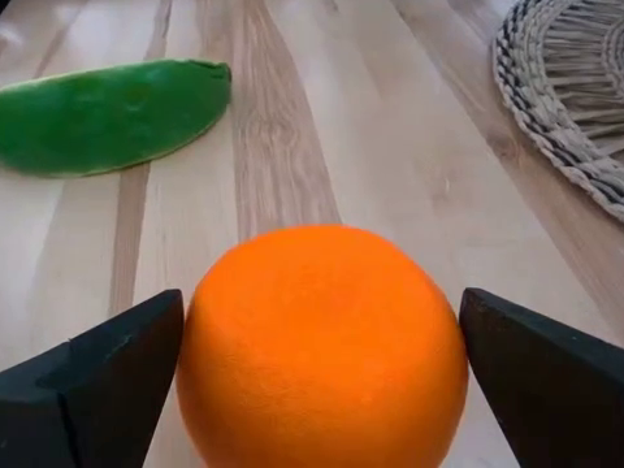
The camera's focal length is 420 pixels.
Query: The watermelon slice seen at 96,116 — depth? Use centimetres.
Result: 19.3 cm from the camera.
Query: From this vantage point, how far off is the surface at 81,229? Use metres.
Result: It's about 0.187 m away.
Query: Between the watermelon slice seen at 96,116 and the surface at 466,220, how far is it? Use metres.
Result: Looks like 0.179 m.
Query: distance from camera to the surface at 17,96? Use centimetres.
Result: 18.3 cm.
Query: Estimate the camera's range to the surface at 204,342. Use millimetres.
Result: Depth: 92 mm.
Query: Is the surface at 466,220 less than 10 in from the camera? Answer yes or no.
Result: Yes.
